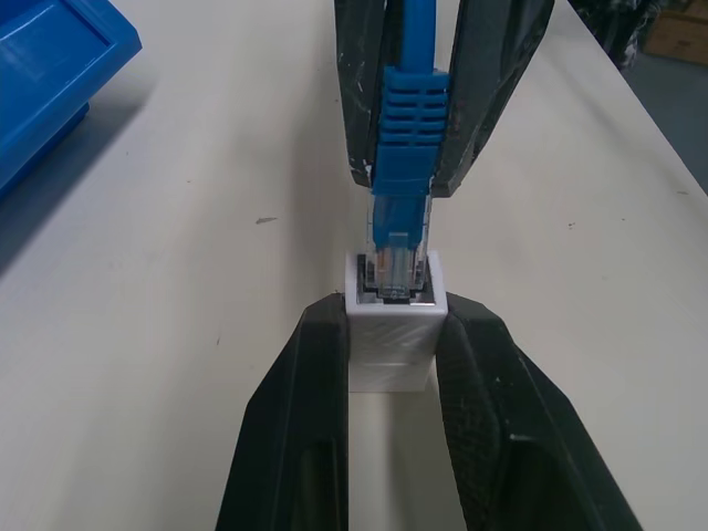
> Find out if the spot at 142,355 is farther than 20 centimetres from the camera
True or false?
false
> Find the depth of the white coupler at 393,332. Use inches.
3.5 inches, roughly.
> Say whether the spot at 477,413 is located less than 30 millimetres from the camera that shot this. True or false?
false
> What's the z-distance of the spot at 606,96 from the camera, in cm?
Around 21.2 centimetres.
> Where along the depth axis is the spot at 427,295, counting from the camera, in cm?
I'd estimate 8.8 centimetres.
